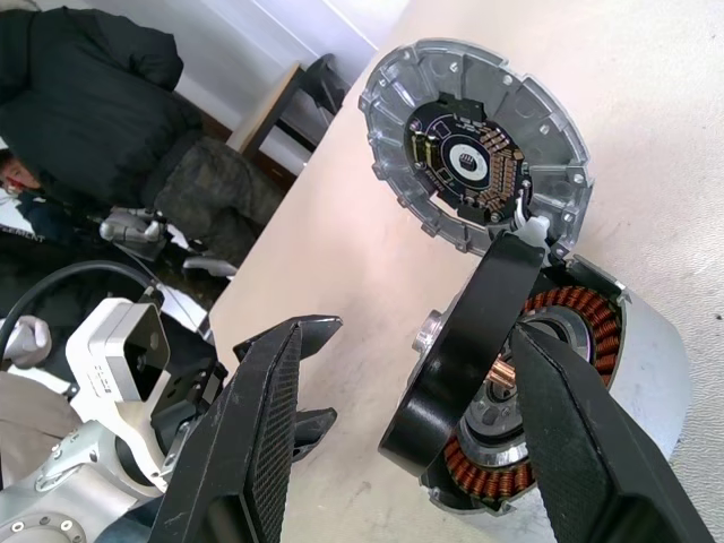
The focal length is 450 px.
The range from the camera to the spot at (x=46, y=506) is 0.234m.
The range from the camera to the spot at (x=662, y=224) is 0.178m.
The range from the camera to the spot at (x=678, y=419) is 0.116m.
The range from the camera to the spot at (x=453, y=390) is 0.104m.
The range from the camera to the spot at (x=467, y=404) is 0.104m.
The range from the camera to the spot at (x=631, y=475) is 0.061m.
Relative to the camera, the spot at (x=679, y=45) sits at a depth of 0.221m.
